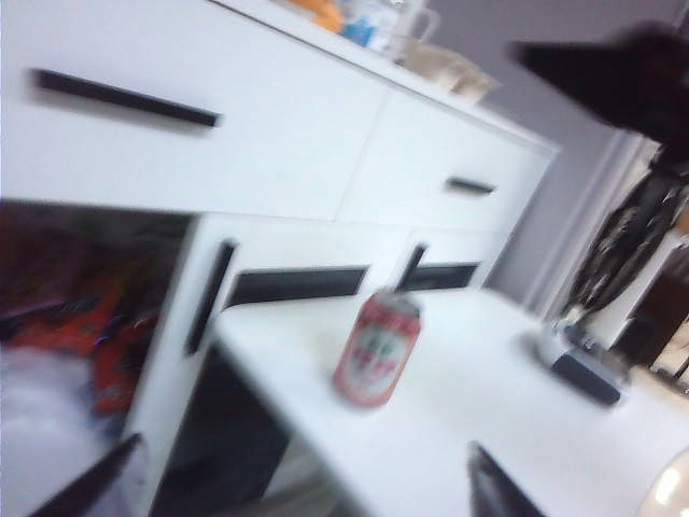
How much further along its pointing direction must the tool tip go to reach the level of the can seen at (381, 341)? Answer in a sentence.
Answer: The forward distance from the fingertips along the gripper's axis to the can seen at (381, 341) is 0.308 metres.
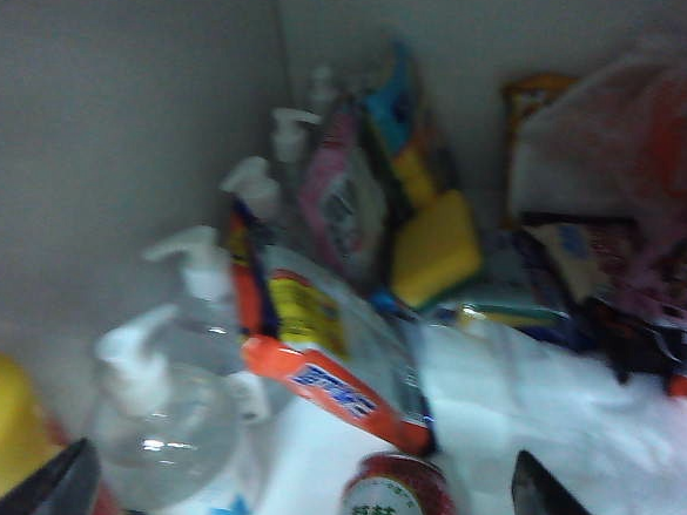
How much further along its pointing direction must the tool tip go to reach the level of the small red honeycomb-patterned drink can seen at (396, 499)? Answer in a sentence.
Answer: The forward distance from the fingertips along the gripper's axis to the small red honeycomb-patterned drink can seen at (396, 499) is 0.108 metres.
